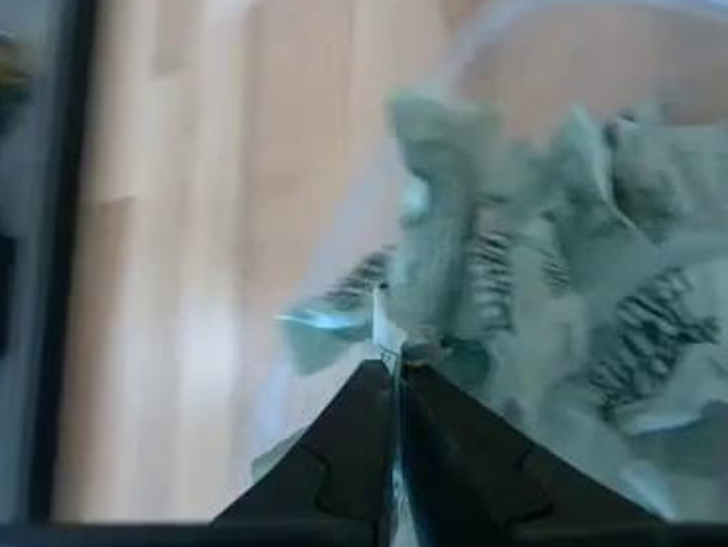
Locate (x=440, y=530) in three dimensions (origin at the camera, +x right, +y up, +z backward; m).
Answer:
(0.009, -0.031, -0.078)

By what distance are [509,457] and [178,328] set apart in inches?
8.35

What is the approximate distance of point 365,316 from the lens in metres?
0.134

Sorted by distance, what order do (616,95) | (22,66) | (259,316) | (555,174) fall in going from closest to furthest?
1. (555,174)
2. (616,95)
3. (259,316)
4. (22,66)

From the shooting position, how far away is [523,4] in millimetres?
180

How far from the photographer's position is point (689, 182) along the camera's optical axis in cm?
12.1

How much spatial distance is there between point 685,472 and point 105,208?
0.921ft

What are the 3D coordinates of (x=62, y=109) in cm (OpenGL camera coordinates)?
(-15.9, 8.6, -32.9)

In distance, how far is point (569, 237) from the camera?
12.5 centimetres

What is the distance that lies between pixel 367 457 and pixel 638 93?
0.125m

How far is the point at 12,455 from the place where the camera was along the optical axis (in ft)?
1.016

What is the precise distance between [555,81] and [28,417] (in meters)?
0.282

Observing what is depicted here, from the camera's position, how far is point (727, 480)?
0.134 meters

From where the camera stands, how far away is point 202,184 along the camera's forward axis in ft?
0.870

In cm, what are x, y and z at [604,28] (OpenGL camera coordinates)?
(6.1, 6.2, -16.4)

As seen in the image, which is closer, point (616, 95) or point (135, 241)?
point (616, 95)

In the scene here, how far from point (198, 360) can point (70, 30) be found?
206 mm

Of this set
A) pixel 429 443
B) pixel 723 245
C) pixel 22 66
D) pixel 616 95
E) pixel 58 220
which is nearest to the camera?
pixel 429 443

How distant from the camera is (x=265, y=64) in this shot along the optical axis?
25.0 cm

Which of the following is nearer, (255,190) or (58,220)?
(255,190)

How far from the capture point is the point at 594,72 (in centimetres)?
16.4

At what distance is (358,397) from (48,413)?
0.273 m

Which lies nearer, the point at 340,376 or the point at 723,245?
the point at 723,245
